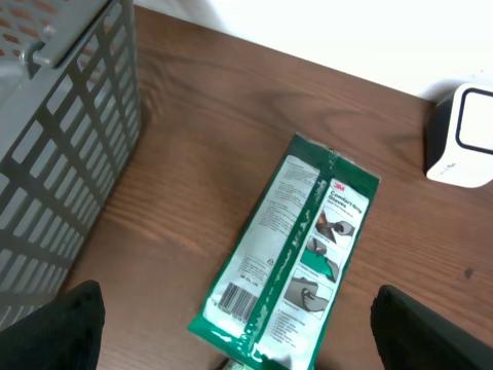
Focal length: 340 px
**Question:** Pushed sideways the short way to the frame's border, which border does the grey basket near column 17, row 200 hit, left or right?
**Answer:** left

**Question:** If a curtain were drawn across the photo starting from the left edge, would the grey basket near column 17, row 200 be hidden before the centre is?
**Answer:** yes

